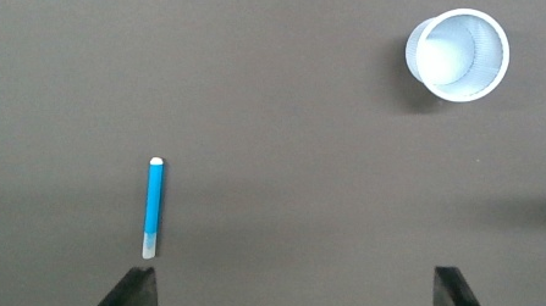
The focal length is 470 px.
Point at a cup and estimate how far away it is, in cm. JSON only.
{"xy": [458, 49], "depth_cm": 53.6}
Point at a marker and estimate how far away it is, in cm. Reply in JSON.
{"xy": [158, 165], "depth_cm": 57.5}
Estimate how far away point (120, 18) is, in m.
0.556
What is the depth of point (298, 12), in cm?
54.8
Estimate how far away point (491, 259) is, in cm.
59.5
